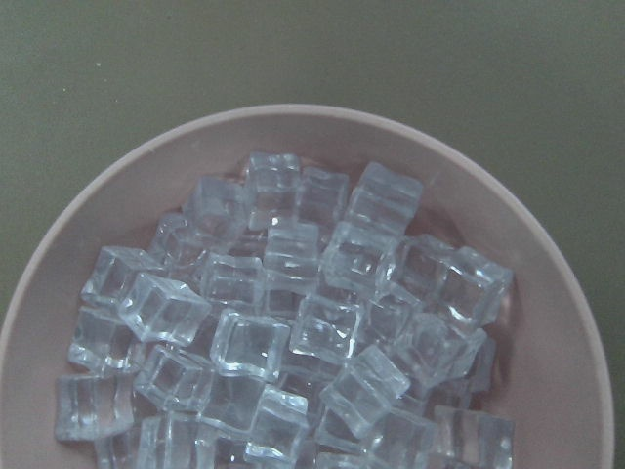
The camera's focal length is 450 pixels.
Q: Does the camera see point (491, 329) from a shorter distance than point (107, 116)? True or false?
A: true
Q: Does the camera see point (44, 97) from a shorter distance than point (299, 453)? True or false?
A: false
Q: Does the camera see point (502, 197) from a shorter distance than point (345, 263)? True or false?
A: true
Q: Is the separation between point (152, 345) and the camera under 10 cm? True or false?
A: false
